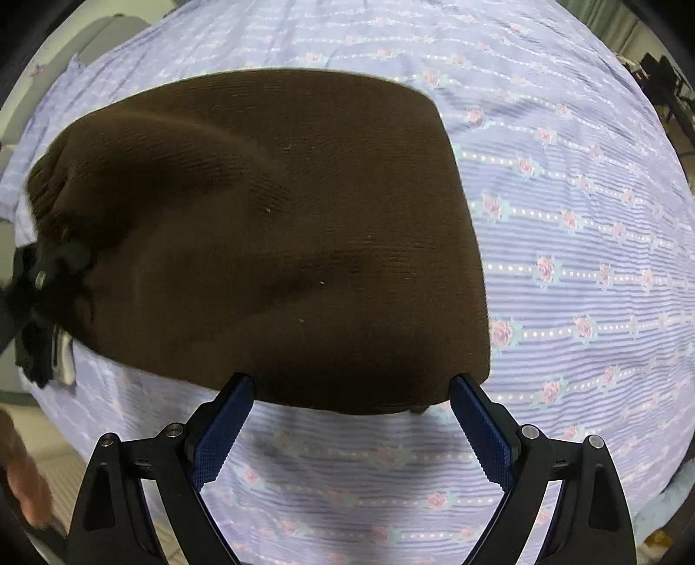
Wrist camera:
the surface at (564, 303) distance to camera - 17.3 centimetres
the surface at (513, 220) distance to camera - 18.8 centimetres
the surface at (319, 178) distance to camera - 13.5 centimetres
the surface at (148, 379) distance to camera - 22.6 centimetres
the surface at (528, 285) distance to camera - 18.1 centimetres
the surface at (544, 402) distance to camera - 16.6 centimetres
